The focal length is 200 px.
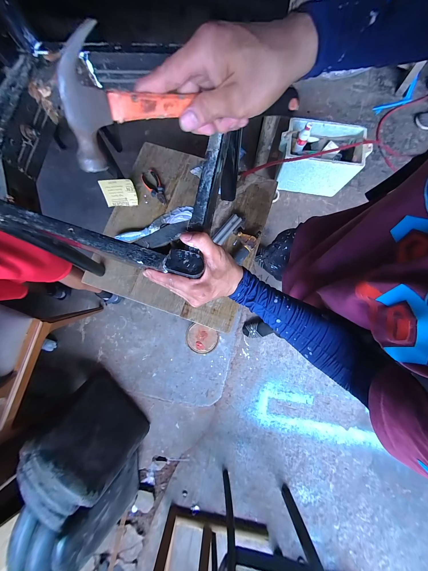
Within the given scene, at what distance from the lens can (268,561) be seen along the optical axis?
84.2cm

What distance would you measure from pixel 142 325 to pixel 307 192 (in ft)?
4.26

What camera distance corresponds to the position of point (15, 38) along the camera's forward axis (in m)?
0.35

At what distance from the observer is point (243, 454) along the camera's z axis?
1241mm

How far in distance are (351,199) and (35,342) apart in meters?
1.82

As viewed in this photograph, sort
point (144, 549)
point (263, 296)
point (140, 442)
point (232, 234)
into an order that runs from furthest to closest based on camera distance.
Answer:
point (144, 549), point (140, 442), point (232, 234), point (263, 296)

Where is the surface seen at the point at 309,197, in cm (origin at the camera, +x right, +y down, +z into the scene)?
(60.9, -56.7, 131.0)

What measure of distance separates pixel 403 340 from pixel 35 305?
141.6 centimetres

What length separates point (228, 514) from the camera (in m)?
1.12

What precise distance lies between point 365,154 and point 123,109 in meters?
1.32

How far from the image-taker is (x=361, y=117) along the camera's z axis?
1.39m

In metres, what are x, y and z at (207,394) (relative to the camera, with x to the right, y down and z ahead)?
(-0.036, 0.610, 1.140)

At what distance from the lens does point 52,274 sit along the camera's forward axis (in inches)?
27.28

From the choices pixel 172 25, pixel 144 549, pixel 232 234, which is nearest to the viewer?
pixel 232 234

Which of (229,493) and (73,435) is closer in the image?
(73,435)

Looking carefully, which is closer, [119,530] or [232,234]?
[232,234]

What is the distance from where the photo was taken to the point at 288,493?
1189mm

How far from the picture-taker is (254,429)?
1.23m

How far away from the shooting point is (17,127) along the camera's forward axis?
35.5cm

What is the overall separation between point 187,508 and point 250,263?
1507 millimetres

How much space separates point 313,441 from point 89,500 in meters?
1.18

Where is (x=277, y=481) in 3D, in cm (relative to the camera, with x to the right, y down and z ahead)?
(38.0, 116.8, 121.5)
